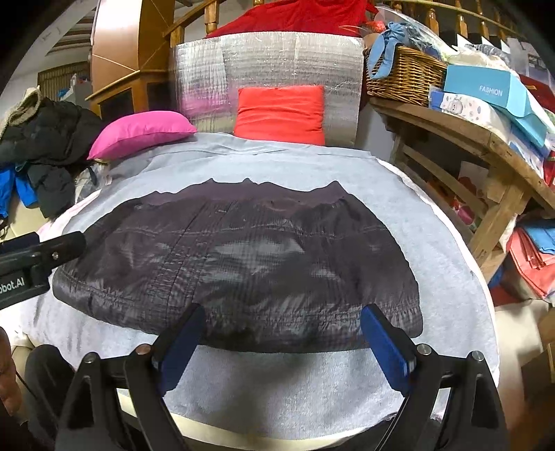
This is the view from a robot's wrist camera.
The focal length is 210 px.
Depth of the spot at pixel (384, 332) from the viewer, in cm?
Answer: Around 8.9 cm.
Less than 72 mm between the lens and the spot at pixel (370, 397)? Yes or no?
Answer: no
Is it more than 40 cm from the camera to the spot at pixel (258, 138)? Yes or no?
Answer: yes
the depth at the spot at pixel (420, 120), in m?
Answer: Roughly 0.412 m.
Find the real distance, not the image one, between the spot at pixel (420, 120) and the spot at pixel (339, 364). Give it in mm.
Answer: That's roughly 593 mm.
